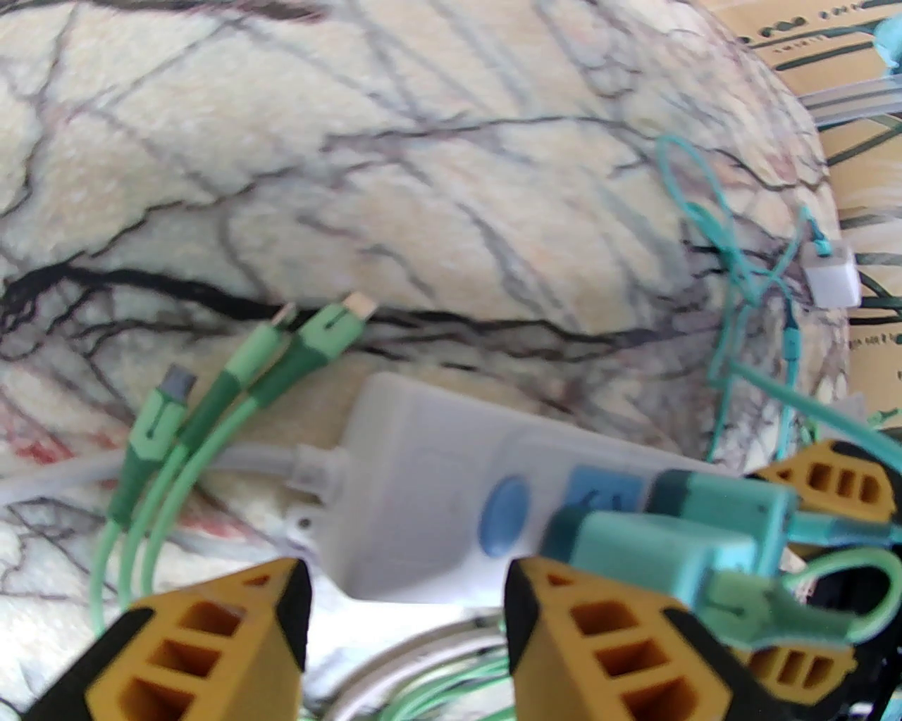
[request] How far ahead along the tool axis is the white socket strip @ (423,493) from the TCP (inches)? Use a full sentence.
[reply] In the gripper's forward direction, the gap from the tips to the white socket strip @ (423,493) measures 0.4 inches.
